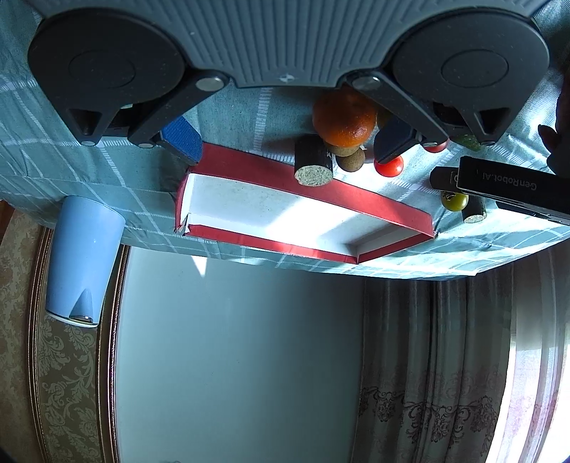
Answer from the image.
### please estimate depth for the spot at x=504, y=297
731 mm

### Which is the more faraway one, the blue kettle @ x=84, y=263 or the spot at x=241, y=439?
the spot at x=241, y=439

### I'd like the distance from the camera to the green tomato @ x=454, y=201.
250 mm

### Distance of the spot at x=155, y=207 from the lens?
391 mm

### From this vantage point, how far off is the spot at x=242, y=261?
680 mm

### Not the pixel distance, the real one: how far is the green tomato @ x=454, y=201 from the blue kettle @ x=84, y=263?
561 mm

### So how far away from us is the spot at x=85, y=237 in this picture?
375 mm

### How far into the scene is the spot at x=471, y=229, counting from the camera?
370 mm

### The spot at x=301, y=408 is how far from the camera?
1101 mm

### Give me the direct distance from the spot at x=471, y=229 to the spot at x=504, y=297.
679 mm

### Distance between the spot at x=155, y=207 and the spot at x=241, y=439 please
1166 mm

